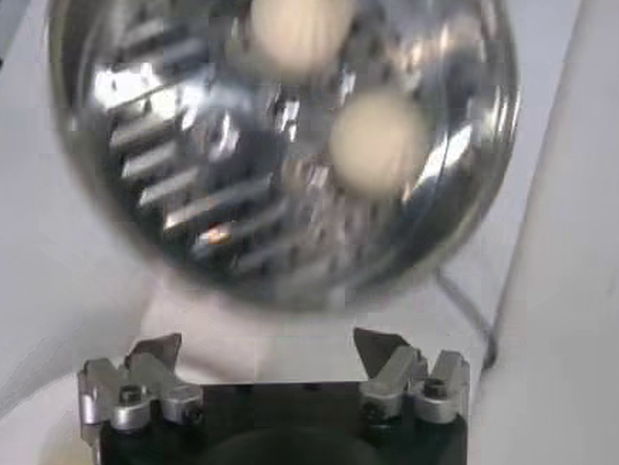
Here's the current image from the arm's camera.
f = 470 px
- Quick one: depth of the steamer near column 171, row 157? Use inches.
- It's roughly 12.6 inches from the lens.
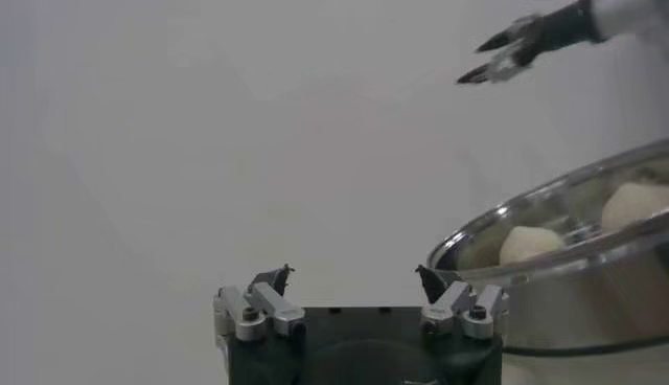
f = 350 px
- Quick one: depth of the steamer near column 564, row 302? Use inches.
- It's roughly 9.0 inches from the lens.
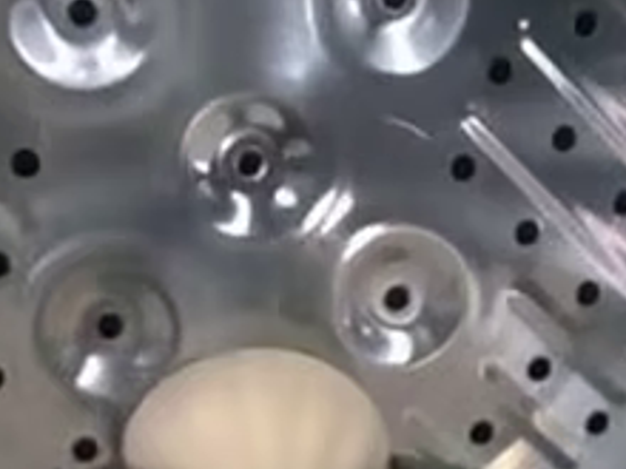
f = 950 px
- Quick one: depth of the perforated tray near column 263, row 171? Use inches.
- It's roughly 8.7 inches from the lens.
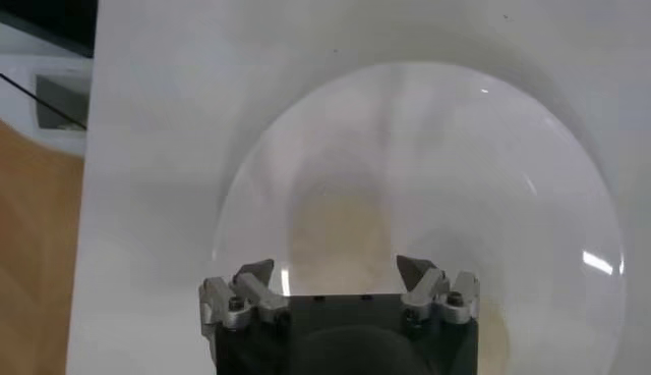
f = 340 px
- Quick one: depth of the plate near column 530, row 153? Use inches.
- It's roughly 11.0 inches from the lens.
